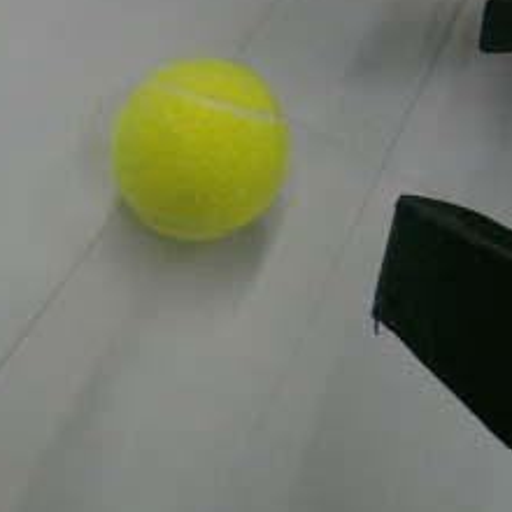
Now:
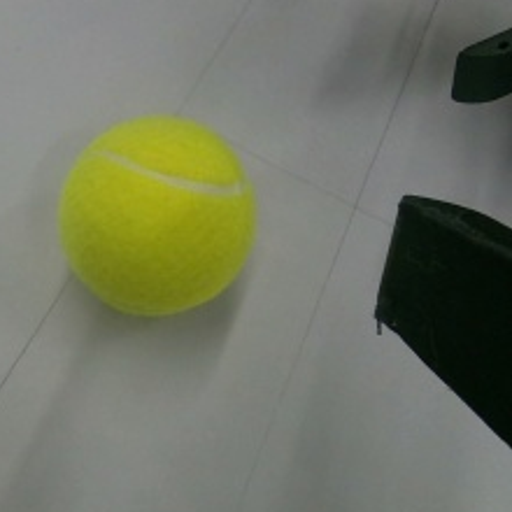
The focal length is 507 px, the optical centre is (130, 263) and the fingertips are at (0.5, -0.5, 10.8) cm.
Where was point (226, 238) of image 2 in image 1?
[262, 158]
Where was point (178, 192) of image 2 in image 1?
[220, 112]
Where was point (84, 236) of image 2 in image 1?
[135, 154]
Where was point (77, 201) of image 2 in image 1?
[130, 125]
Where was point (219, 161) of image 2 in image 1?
[258, 93]
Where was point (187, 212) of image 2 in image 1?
[228, 130]
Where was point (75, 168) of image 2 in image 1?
[129, 100]
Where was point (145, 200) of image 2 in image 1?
[191, 119]
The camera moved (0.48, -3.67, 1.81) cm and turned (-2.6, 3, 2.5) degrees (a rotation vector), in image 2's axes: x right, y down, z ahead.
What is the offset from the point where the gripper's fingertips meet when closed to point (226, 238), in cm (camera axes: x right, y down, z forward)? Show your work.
In image 1: (262, 158)
Lens distortion: small
Corrected for the turn = (262, 158) rotated by (2.6, -3, -2.5) degrees = (230, 130)
Disparity in y = 130 - 238 = -108 px
Pixels from centre = 130 - 263 = -133 px
Depth = (focal length * move down - pixels from centre * move ahead) / disparity = (507 * (-3.67) - (-133) * 1.81) / (-108) = (-1860.69 - (-240.73)) / (-108) = -1619.96 / (-108) = 15.0 cm
Right of the camera = (x - centre x) * depth / focal length = (226 - 130) * 15.0 / 507 = 2.8 cm
Down from the camera = (y - centre y) * depth / focal length = (238 - 263) * 15.0 / 507 = -0.7 cm
Offset = (right, down, depth) - fingertips = (2.8, -0.7, 15.0) - (0.5, -0.5, 10.8) = (2.3, -0.2, 4.2) cm
Between the fingers? no
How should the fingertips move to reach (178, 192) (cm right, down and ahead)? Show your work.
In image 1: (220, 112)
Lens distortion: small
Corrected for the turn = (220, 112) rotated by (2.6, -3, -2.5) degrees = (187, 85)
Disparity in y = 85 - 192 = -107 px
Pixels from centre = 85 - 263 = -178 px
Depth = (focal length * move down - pixels from centre * move ahead) / disparity = (507 * (-3.67) - (-178) * 1.81) / (-107) = (-1860.69 - (-322.18)) / (-107) = -1538.51 / (-107) = 14.4 cm
Right of the camera = (x - centre x) * depth / focal length = (178 - 130) * 14.4 / 507 = 1.4 cm
Down from the camera = (y - centre y) * depth / focal length = (192 - 263) * 14.4 / 507 = -2.0 cm
Offset = (right, down, depth) - fingertips = (1.4, -2.0, 14.4) - (0.5, -0.5, 10.8) = (0.9, -1.5, 3.6) cm
Between the fingers? no
